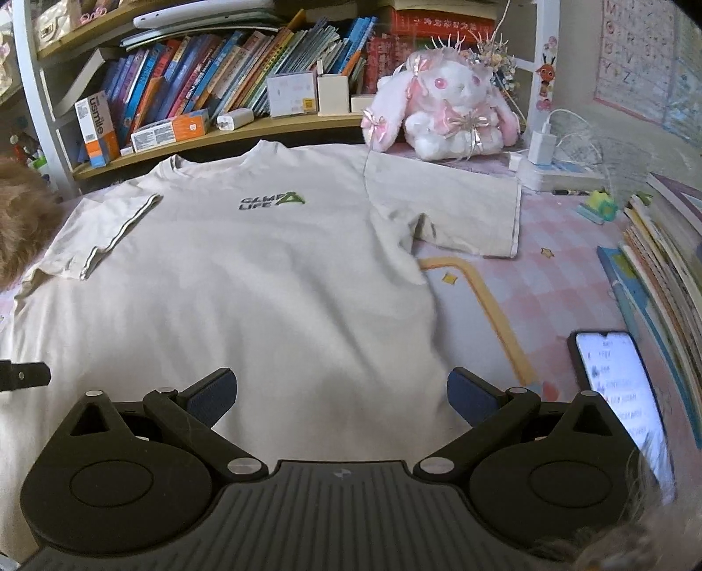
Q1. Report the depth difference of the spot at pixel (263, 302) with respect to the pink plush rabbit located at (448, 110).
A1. Roughly -0.141 metres

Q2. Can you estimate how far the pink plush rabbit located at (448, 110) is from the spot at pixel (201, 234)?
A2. Roughly 0.363 metres

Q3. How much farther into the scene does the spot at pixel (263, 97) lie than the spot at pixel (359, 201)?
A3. Roughly 0.150 metres

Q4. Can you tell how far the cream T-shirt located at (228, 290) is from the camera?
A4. Roughly 0.263 metres

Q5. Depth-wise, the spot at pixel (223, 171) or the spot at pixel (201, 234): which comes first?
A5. The spot at pixel (201, 234)

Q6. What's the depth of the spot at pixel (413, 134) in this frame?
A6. Roughly 0.419 metres

